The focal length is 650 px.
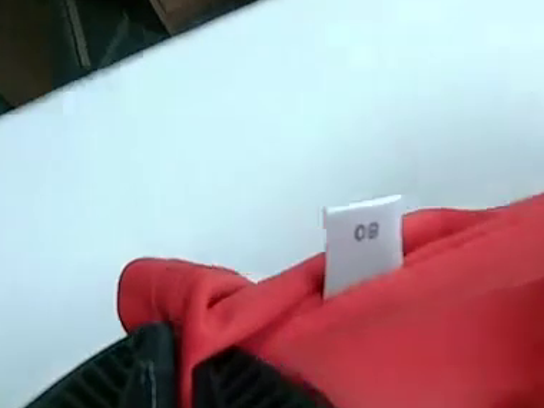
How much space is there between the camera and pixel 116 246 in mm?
365

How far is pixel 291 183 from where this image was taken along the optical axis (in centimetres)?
35.9

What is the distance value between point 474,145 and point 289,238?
0.104 meters

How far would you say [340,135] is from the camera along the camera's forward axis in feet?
1.197

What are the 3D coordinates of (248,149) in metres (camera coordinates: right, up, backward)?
(-0.013, 0.031, -0.371)

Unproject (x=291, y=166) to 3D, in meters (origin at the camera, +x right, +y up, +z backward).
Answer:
(0.010, 0.020, -0.363)

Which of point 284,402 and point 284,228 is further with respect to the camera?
point 284,228

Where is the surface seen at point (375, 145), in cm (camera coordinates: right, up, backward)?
(5.5, 3.1, -35.9)

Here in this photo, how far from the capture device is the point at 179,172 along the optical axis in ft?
1.226

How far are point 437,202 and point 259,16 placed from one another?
0.155 metres

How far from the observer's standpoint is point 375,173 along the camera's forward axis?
0.353 m

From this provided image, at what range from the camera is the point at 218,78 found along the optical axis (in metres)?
0.390

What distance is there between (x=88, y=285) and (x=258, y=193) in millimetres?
110

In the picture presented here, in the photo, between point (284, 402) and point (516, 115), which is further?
point (516, 115)

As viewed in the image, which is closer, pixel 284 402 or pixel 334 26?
pixel 284 402

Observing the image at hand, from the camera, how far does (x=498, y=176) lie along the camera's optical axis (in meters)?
0.342

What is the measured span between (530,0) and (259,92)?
0.491ft

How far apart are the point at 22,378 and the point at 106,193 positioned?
0.381 feet

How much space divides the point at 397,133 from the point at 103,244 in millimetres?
173

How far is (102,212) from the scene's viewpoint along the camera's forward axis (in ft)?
1.225

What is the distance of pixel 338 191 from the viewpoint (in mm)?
353
